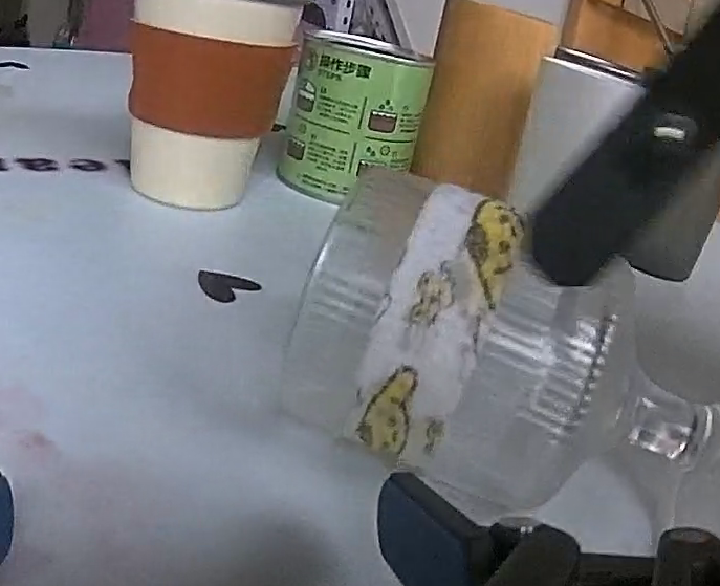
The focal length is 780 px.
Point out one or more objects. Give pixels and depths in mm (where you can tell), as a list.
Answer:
- clear ribbed stemmed glass cup (450, 352)
- orange sleeve (209, 85): 298 mm
- green can (355, 127): 366 mm
- grey container (575, 116): 334 mm

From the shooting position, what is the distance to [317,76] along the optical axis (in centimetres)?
36.5

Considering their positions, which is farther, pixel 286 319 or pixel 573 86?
pixel 573 86

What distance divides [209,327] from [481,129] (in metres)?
0.22

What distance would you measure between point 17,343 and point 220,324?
2.57 inches

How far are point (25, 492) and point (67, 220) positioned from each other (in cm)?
15.7

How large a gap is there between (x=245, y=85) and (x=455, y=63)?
5.51 inches

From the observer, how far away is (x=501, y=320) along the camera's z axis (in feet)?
0.52

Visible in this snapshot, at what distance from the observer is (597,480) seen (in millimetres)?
215

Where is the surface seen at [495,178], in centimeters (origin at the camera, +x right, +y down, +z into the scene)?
(7.3, -6.0, 41.2)

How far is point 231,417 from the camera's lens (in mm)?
198

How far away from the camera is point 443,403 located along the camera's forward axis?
16.0 centimetres

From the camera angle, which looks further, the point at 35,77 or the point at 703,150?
the point at 35,77

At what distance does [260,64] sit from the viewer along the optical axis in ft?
0.99

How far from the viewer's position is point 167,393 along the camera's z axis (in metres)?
0.20

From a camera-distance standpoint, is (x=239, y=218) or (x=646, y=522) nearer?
(x=646, y=522)

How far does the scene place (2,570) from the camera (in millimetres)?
129

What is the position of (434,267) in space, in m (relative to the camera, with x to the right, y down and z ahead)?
(0.016, -0.005, 0.163)
